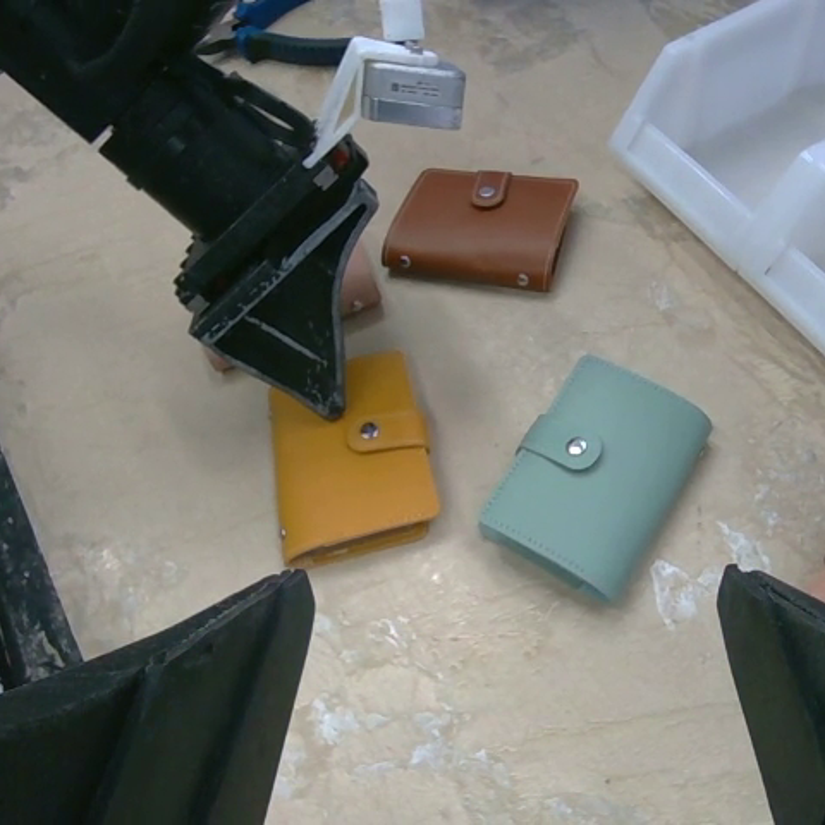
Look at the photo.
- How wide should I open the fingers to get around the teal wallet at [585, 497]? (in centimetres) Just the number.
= 7.7
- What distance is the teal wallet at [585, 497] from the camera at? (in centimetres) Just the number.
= 34.6
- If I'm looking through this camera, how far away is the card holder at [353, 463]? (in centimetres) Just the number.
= 37.6
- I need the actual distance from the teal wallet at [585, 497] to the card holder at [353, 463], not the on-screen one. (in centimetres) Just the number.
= 11.9
